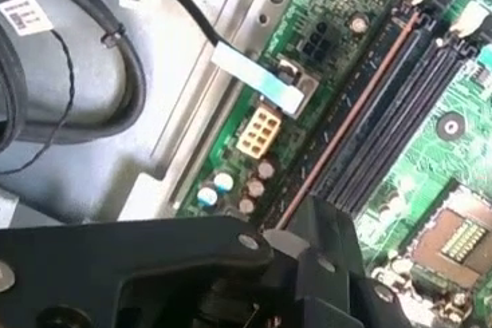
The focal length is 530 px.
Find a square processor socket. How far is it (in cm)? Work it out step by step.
Position in the image: (469, 233)
Edge pixels: (442, 276), (490, 205)
Size in pixels = √((490 − 442)² + (276 − 205)²) = 86 px
Actual size ≈ 4.0 cm
Depth = focal length × actual size ÷ size in pixels = 530 × 4.0 ÷ 86 = 24.7 cm
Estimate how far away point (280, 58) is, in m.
0.20
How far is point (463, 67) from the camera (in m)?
0.21
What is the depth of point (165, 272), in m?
0.09
